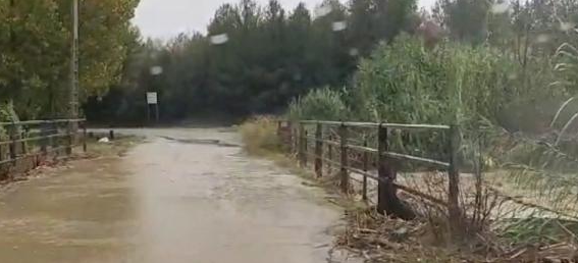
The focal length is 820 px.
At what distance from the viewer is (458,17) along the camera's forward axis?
1383 inches

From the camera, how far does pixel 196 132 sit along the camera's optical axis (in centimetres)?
3909

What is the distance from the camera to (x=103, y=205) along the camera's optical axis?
356 inches

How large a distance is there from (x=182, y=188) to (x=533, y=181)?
20.8ft

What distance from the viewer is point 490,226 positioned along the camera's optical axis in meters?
5.69

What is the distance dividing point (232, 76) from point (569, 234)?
142 ft

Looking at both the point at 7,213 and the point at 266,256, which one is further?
the point at 7,213

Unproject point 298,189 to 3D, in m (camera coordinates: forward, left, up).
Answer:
(10.88, -0.12, -0.76)

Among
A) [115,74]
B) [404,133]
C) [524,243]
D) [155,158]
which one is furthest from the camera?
[115,74]

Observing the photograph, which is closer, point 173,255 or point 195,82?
point 173,255

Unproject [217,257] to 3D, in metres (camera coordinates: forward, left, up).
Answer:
(6.00, 0.52, -0.91)

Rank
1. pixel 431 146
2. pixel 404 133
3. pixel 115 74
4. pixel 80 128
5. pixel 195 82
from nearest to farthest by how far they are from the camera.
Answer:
pixel 431 146
pixel 404 133
pixel 80 128
pixel 115 74
pixel 195 82

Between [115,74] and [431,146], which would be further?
[115,74]

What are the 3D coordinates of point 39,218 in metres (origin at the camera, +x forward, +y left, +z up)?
(8.00, 2.43, -0.85)

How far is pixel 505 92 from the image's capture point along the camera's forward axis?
50.8 feet

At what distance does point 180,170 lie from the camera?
561 inches

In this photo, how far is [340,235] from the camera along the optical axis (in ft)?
22.4

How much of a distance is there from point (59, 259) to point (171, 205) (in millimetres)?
3132

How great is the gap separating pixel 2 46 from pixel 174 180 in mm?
11337

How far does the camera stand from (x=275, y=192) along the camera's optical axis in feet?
34.5

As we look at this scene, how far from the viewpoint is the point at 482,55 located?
56.9 feet

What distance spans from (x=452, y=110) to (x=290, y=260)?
842cm

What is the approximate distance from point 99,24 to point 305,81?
22621 millimetres
